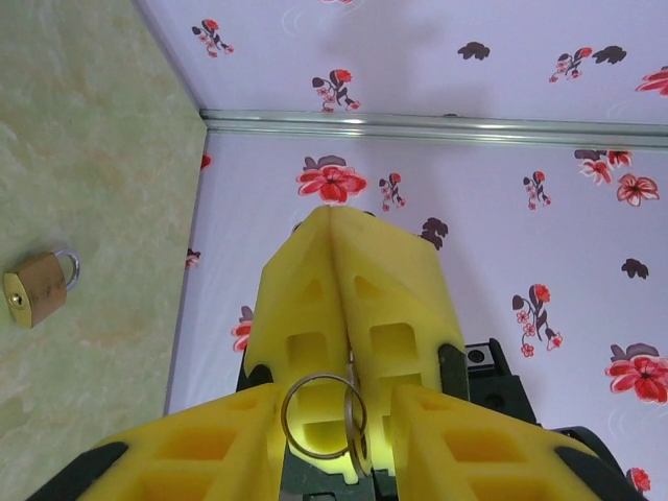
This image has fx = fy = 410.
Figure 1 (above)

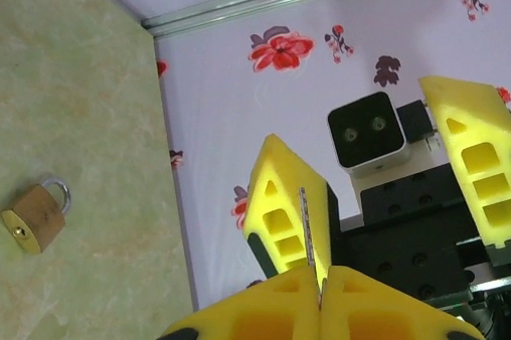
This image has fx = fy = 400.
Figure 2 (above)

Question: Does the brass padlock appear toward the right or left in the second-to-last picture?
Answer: left

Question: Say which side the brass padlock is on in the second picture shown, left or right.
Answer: left

